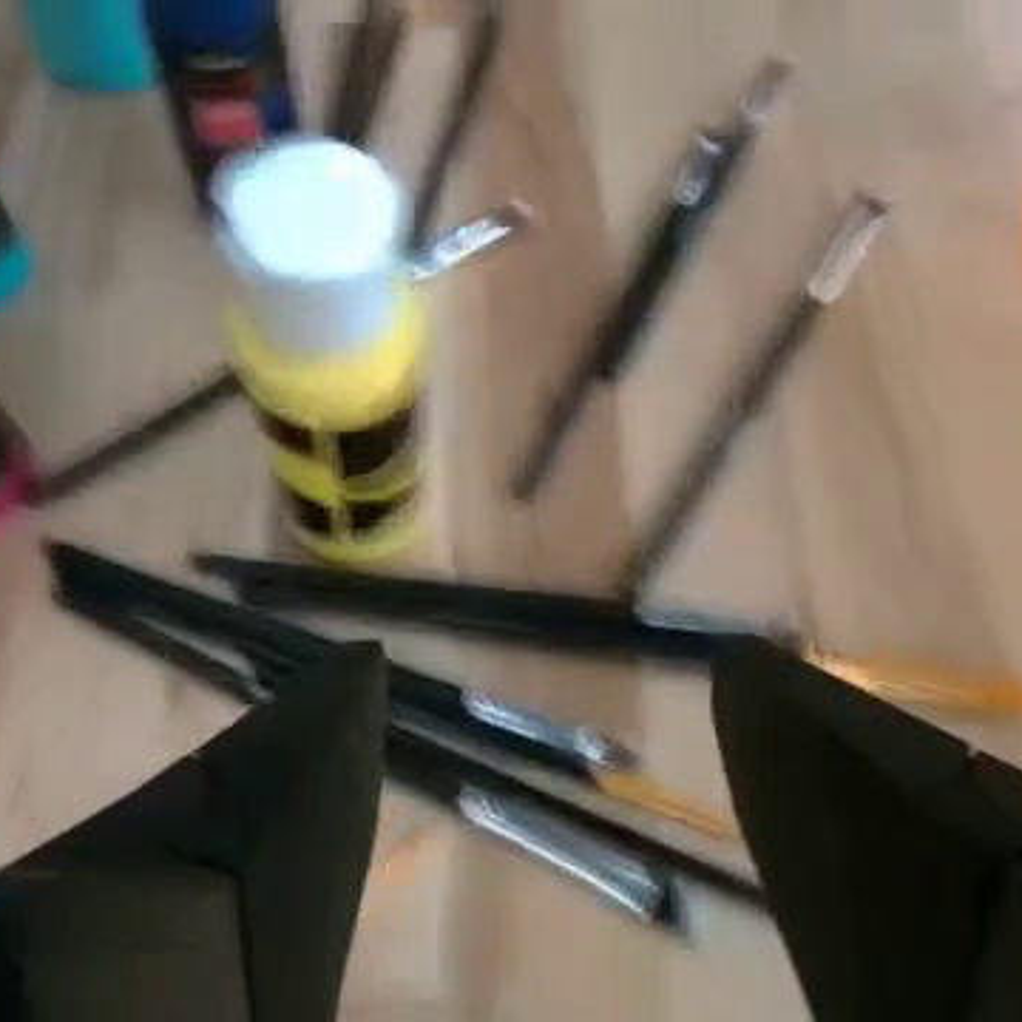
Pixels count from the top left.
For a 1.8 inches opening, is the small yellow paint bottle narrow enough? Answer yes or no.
Yes
